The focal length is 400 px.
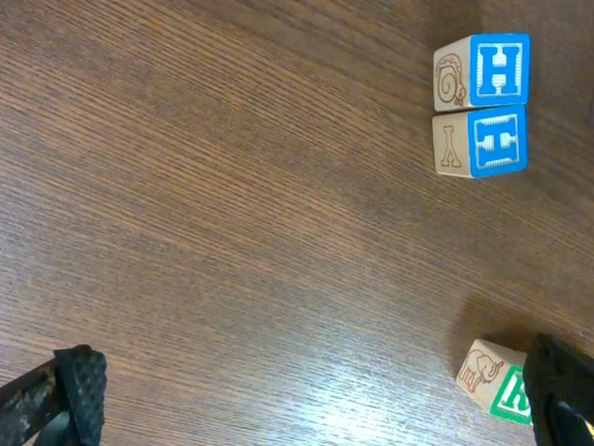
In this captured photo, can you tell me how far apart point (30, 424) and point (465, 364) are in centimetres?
22.7

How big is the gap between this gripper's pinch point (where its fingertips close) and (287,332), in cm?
11.7

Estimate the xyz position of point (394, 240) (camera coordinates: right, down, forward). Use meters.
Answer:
(0.052, 0.010, 0.214)

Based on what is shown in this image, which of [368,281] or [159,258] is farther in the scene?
[368,281]

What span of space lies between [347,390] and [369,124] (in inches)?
5.70

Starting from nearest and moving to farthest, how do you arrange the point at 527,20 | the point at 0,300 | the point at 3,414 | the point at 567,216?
the point at 3,414 < the point at 0,300 < the point at 527,20 < the point at 567,216

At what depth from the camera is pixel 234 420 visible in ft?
0.697

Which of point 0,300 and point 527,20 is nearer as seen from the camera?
point 0,300

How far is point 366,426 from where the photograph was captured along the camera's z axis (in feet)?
0.754

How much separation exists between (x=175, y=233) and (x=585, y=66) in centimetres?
23.9

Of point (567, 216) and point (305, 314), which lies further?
point (567, 216)

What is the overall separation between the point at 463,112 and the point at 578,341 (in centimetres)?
17.6

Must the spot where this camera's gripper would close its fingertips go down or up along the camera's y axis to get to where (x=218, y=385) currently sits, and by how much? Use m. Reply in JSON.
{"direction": "down", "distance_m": 0.050}

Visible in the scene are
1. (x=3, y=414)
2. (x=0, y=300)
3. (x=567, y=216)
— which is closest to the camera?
(x=3, y=414)

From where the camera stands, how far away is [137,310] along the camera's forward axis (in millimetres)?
192

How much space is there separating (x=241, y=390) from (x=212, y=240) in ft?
0.268

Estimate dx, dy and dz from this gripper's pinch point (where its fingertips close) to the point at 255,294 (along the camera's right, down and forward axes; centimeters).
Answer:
(-2.1, 0.2, 10.8)

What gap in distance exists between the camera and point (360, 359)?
0.727 ft

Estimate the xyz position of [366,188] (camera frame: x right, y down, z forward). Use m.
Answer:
(0.036, -0.017, 0.206)

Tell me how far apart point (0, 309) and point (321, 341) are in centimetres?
15.2

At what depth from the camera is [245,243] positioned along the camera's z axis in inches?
7.78

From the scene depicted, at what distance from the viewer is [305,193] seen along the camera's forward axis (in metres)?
0.200

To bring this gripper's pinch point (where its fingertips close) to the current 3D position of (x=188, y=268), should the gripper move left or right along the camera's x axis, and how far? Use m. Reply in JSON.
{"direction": "left", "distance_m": 0.052}

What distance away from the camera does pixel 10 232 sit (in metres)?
0.176

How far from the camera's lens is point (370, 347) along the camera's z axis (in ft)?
0.727

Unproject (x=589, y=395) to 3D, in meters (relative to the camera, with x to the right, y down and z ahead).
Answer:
(0.050, 0.030, 0.068)

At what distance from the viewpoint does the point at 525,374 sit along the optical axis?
0.087 meters
